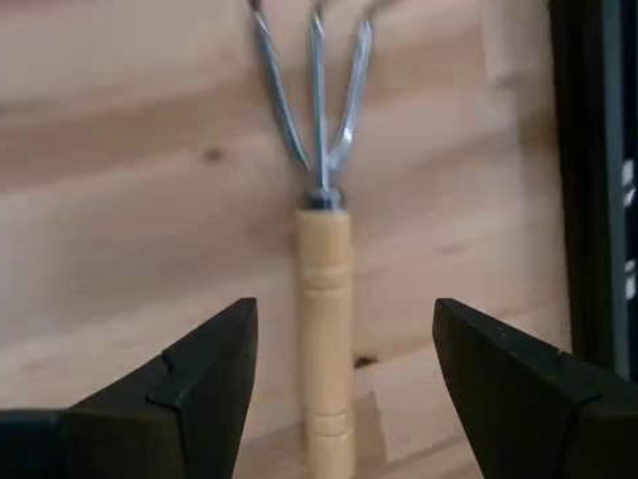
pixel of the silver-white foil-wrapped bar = not found
